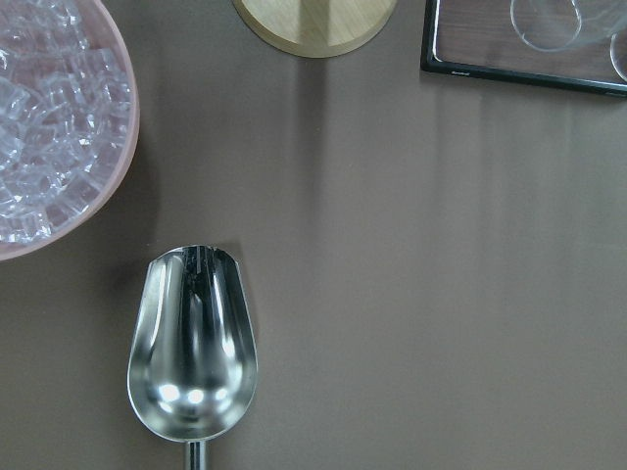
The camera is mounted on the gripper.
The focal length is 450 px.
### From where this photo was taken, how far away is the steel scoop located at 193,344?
Close to 35.1 cm.

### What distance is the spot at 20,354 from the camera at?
Close to 36.6 cm.

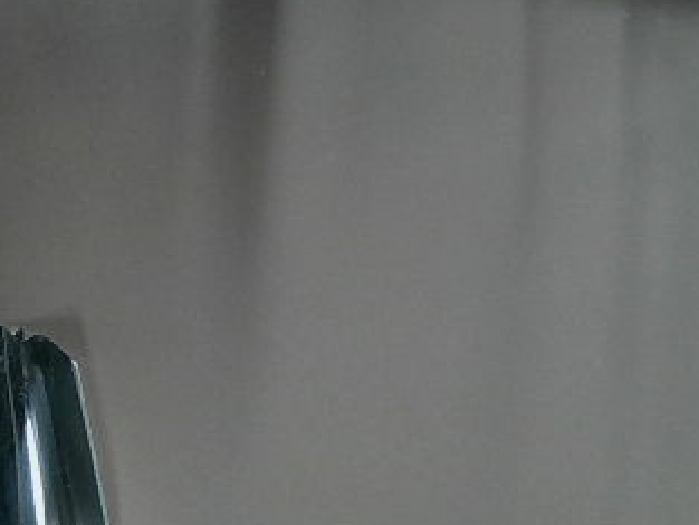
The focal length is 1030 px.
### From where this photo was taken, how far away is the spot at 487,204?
Close to 41.6 cm.

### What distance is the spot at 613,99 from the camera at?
Close to 42.9 cm.

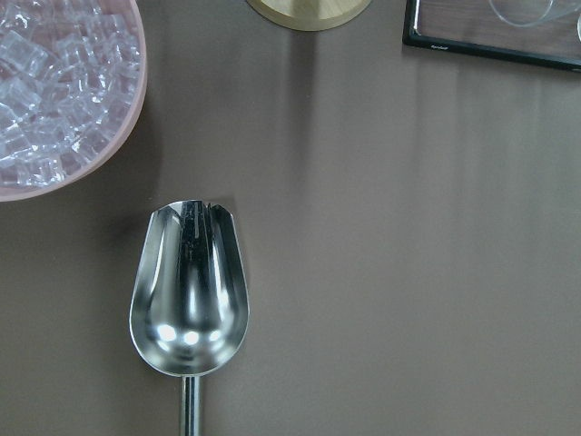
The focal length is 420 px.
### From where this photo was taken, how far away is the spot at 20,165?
Close to 30.0 cm.

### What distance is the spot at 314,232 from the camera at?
Close to 39.4 cm.

